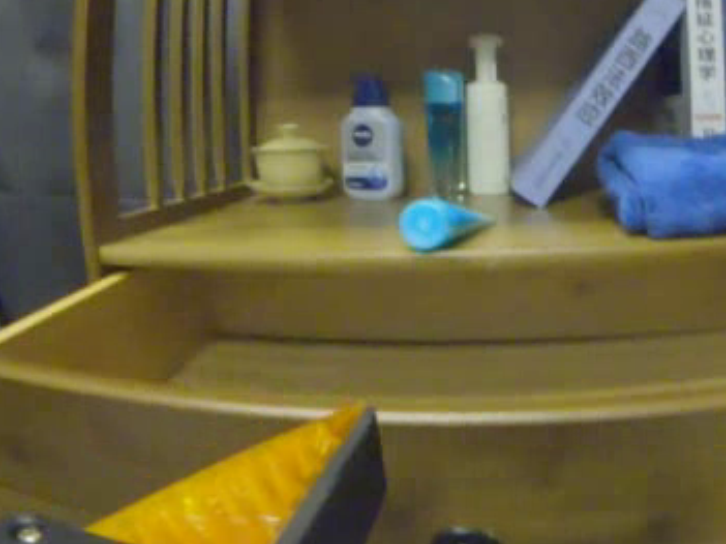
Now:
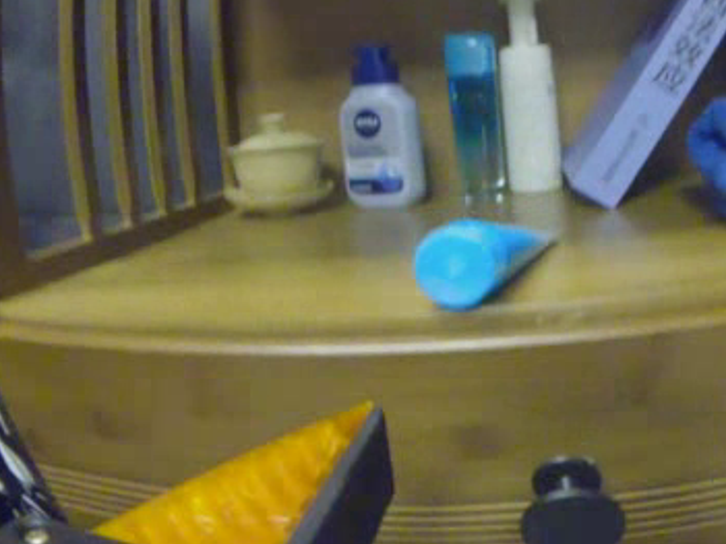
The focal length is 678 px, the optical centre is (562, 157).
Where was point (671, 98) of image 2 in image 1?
[587, 128]
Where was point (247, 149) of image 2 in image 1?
[266, 150]
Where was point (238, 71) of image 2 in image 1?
[260, 87]
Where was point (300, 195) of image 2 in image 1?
[307, 187]
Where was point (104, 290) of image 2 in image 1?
[172, 244]
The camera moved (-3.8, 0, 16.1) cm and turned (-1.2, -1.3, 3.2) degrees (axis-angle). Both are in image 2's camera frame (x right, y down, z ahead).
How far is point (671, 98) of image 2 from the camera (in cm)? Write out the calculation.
Same point in image 1: (587, 128)
Lens distortion: too large to triangulate
Estimated depth ≈ 41.7 cm
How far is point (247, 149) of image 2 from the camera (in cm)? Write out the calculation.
Same point in image 1: (266, 150)
Lens distortion: too large to triangulate
Estimated depth ≈ 45.7 cm
